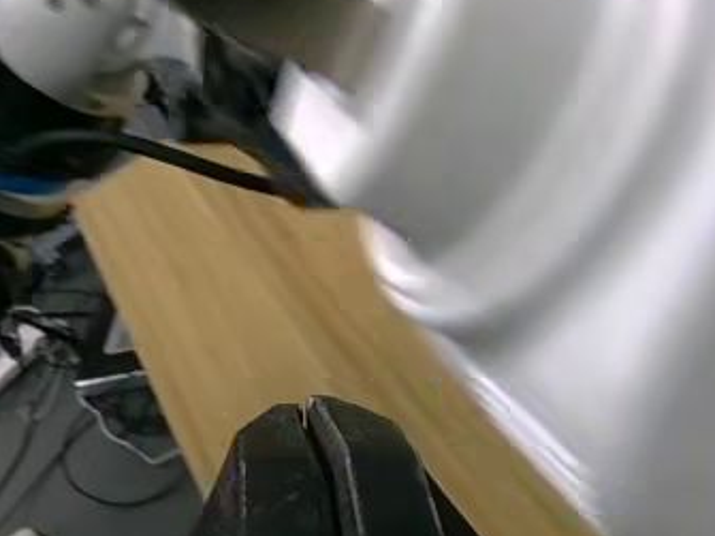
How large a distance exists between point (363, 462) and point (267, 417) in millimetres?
15

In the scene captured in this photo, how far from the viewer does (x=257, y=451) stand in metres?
0.077

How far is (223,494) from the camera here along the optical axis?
74 mm

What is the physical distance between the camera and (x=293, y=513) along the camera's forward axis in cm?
6.9

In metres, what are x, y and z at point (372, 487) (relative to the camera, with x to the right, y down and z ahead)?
(0.001, 0.019, 0.072)

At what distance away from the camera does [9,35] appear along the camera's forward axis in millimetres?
269

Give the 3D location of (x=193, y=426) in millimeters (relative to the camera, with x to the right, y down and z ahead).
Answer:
(-100, 96, 499)

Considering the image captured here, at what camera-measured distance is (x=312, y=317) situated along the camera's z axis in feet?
1.736

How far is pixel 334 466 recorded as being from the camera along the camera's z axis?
0.247 ft

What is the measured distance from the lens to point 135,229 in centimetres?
64.9

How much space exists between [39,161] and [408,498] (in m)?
0.257

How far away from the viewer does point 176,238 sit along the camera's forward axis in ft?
2.056

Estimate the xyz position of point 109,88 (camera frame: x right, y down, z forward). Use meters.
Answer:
(-0.084, -0.061, 0.283)

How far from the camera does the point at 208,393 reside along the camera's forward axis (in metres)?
0.512
